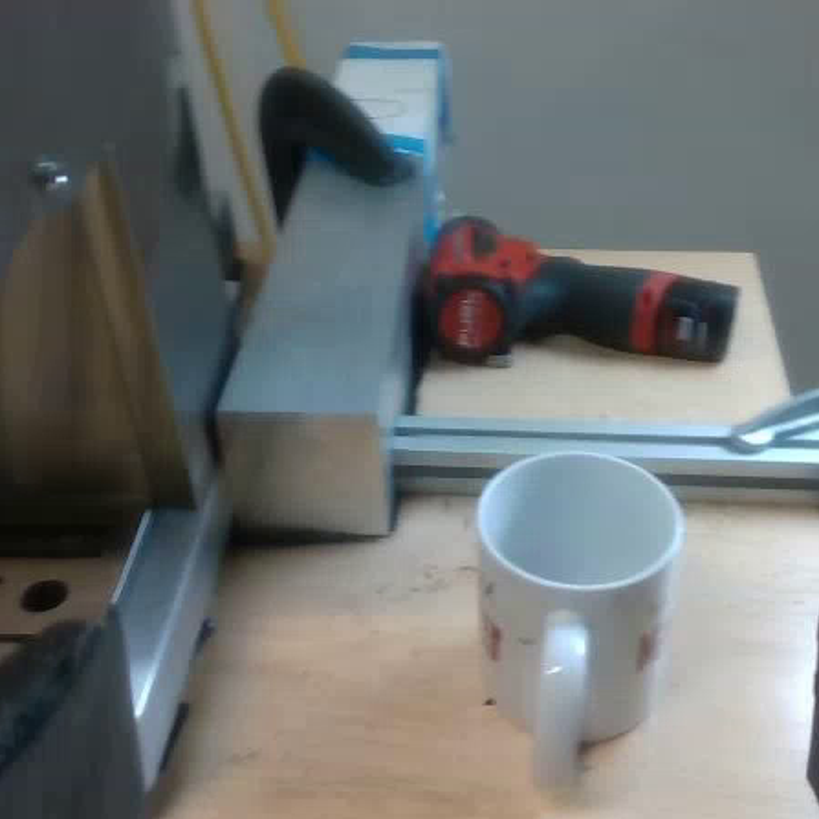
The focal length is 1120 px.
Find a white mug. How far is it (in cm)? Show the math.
Location: (581, 532)
Opposite edges: (579, 453), (579, 744)
Size in the image = 744 - 453 = 291 px
Real size ≈ 12.1 cm
Depth = focal length * real size / size in the image = 1120 * 12.1 / 291 = 46.6 cm
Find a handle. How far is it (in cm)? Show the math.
Location: (559, 706)
Opposite edges: (552, 786), (571, 613)
Size in the image = sqrt((571 - 552)^2 + (786 - 613)^2) = 174 px
Real size ≈ 6.8 cm
Depth = focal length * real size / size in the image = 1120 * 6.8 / 174 = 43.8 cm
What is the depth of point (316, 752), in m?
0.470
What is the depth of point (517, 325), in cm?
68.1
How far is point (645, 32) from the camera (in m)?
1.204
